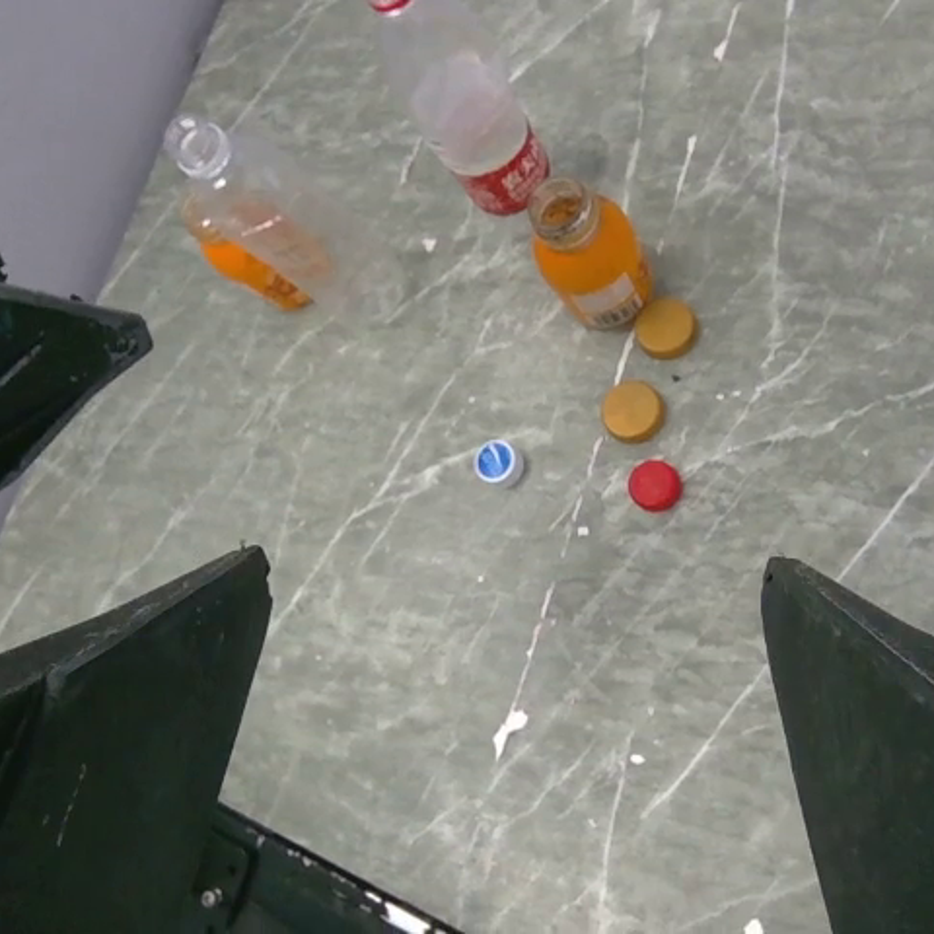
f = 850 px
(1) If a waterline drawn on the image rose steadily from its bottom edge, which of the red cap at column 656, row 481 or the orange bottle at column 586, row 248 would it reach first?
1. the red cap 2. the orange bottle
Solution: 1
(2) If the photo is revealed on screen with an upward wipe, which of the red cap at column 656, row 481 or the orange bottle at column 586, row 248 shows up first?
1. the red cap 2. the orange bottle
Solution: 1
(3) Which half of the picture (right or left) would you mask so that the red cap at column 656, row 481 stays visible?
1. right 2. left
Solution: 2
